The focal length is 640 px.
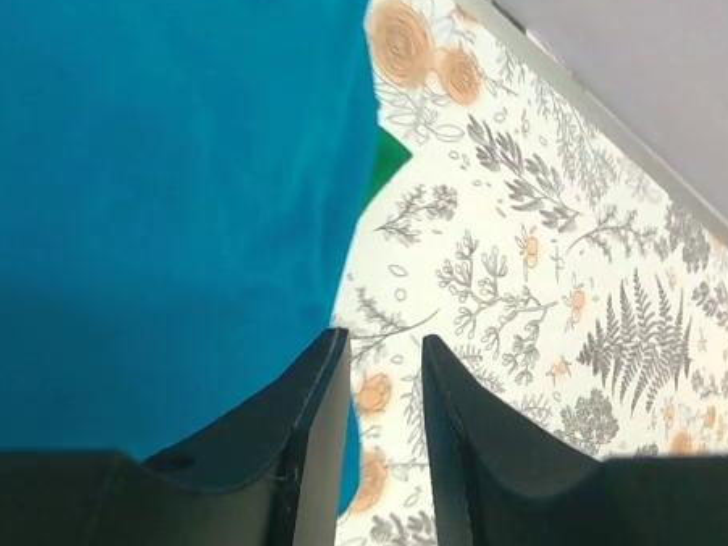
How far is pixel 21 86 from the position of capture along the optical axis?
0.18 m

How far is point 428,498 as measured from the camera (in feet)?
0.27

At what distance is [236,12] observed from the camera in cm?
21.4

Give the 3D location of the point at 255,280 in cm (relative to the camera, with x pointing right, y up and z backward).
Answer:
(-3.8, -0.3, -22.6)

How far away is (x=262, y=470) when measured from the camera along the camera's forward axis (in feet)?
0.23

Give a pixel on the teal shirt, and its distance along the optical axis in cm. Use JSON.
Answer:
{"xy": [108, 149], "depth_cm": 19.3}

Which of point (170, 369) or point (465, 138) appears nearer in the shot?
point (170, 369)

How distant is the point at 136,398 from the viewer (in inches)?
7.92

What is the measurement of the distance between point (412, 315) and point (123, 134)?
15.8 cm

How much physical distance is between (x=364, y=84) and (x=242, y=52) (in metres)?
0.05

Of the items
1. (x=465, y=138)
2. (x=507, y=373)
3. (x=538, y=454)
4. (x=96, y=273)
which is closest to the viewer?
(x=538, y=454)

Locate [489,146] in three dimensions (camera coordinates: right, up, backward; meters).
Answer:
(0.067, 0.067, -0.333)

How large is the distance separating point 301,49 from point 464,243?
0.14 metres

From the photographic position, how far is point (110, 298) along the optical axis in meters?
0.20

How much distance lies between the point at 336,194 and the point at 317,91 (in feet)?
0.12

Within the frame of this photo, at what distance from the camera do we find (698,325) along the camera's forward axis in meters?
0.49

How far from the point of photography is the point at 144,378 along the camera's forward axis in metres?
0.20

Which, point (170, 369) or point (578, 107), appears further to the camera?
point (578, 107)
